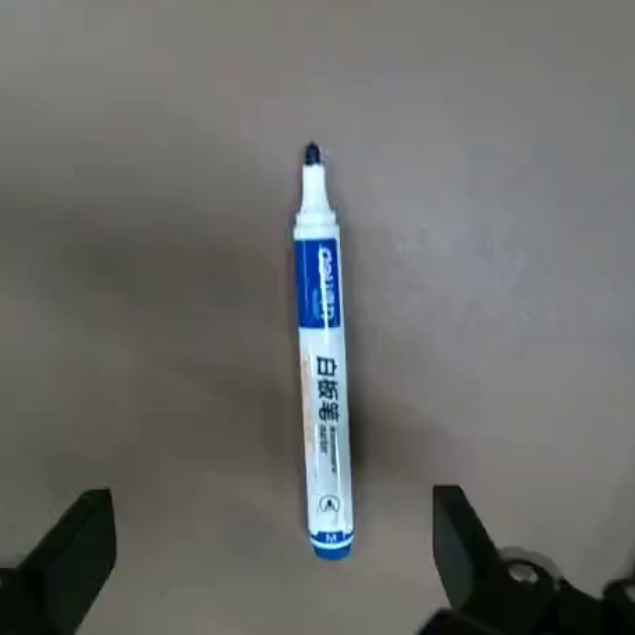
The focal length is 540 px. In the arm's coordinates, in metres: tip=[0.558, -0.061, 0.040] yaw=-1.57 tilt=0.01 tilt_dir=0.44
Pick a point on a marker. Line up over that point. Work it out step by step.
Marker: at (322, 368)
Spot straight below the gripper: (284, 448)
Error right in the picture ≈ 0.013 m
Error up in the picture ≈ 0.031 m
Picture right, in the arm's axes = (cos(yaw), sin(yaw)) = (cos(-1.57), sin(-1.57)) = (0.001, -1.000)
Picture up, in the arm's axes = (-sin(yaw), cos(yaw)) = (1.000, 0.001)
Move = error right × picture right + error up × picture up = 0.013 × (0.001, -1.000) + 0.031 × (1.000, 0.001) = (0.031, -0.013) m
Goal = tip + move = (0.558, -0.061) + (0.031, -0.013) = (0.589, -0.074) m
Length of the move = √(0.031² + (-0.013)²) = 0.034 m
Lined up to begin with (within 0.02 m)? 0.034 ≥ 0.02, so no
